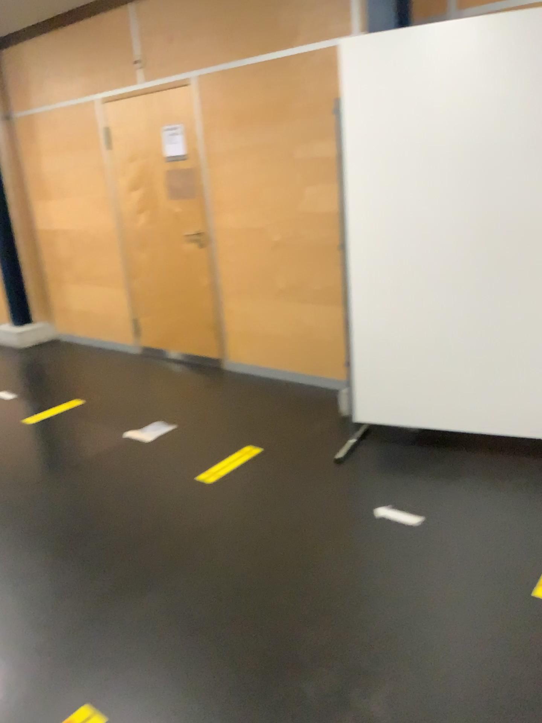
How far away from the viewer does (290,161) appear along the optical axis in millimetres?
3754

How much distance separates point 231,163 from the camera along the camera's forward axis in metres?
4.03

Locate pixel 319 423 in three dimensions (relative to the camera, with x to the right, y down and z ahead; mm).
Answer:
(285, 405, 3492)

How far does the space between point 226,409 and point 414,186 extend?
1817mm

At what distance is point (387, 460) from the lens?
3.01 m

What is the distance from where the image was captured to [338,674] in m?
1.77

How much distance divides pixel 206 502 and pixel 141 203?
264 cm

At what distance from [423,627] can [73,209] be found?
4262 millimetres

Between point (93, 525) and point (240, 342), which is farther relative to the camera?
point (240, 342)

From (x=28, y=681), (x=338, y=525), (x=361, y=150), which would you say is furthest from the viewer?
(x=361, y=150)

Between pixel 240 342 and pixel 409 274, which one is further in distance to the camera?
pixel 240 342

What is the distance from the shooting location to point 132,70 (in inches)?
172

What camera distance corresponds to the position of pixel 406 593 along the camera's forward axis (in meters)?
2.08

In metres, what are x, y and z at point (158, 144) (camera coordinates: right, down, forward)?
(-0.79, -1.47, 4.24)

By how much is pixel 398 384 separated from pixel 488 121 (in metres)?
1.25

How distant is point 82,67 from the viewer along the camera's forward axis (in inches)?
180

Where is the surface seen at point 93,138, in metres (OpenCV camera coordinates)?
(-1.36, -1.65, 4.63)

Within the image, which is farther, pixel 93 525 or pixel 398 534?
pixel 93 525

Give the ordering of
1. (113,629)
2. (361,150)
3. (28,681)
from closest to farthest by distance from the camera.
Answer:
(28,681) < (113,629) < (361,150)

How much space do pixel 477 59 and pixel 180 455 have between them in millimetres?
2319

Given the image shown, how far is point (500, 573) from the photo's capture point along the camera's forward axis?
2.13 meters

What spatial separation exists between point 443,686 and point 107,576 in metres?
1.27

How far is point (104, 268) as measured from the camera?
16.1 ft
